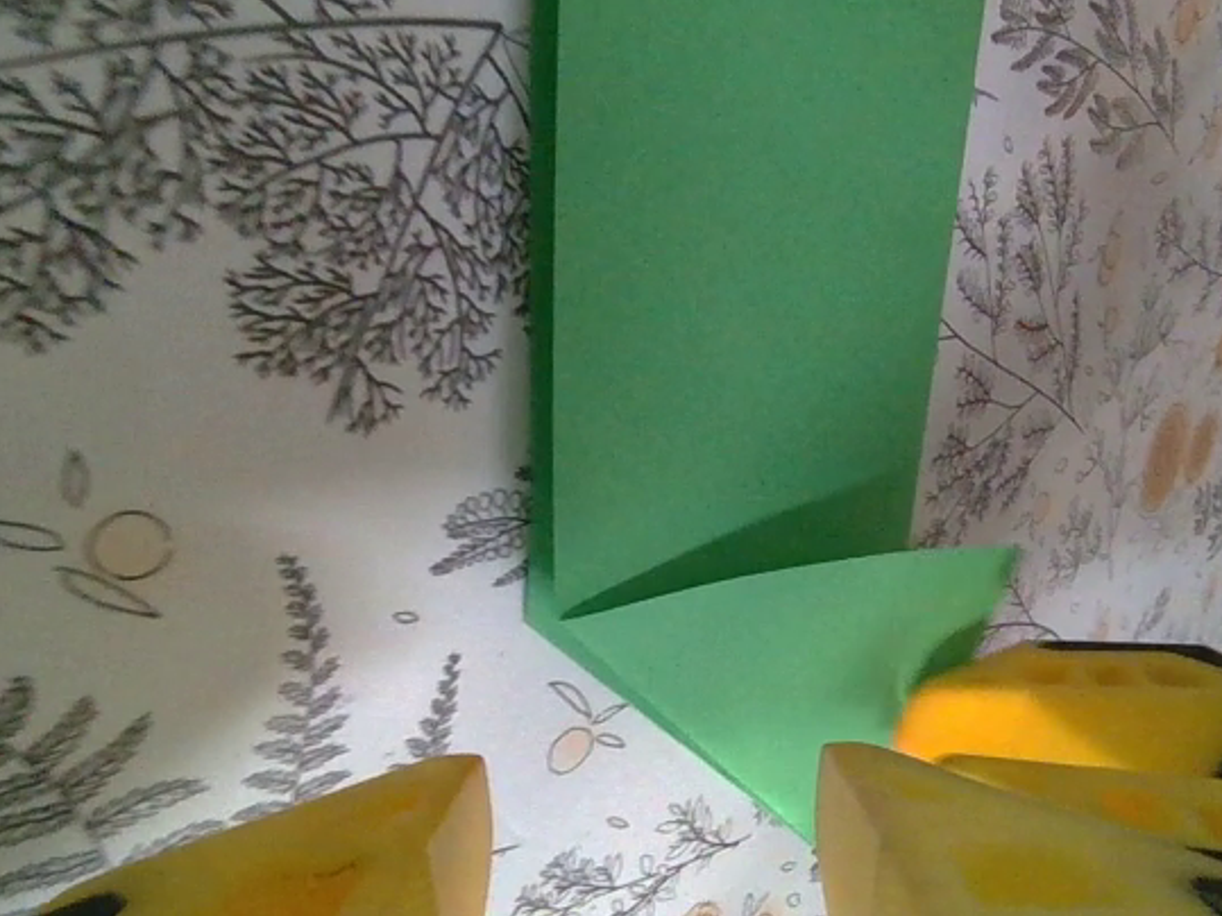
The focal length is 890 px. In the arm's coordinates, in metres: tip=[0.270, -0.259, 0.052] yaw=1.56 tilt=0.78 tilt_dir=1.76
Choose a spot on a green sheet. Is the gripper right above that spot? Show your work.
Green sheet: pixel (753, 87)
Spot straight below the gripper: (466, 668)
Offset right in the image ~ 0.052 m
Offset up in the image ~ 0.075 m
Image right, in the arm's axes = (cos(yaw), sin(yaw)) = (cos(1.56), sin(1.56)) = (0.011, 1.000)
Image up, in the arm's axes = (-sin(yaw), cos(yaw)) = (-1.000, 0.011)
Move = offset right * image right + offset up * image up = 0.052 * (0.011, 1.000) + 0.075 * (-1.000, 0.011) = (-0.074, 0.053) m
Target = tip + move = (0.270, -0.259) + (-0.074, 0.053) = (0.196, -0.206) m
Distance to move = sqrt((-0.074)**2 + 0.053**2) = 0.091 m
Lined up (within 0.02 m)? 0.091 >= 0.02, so no
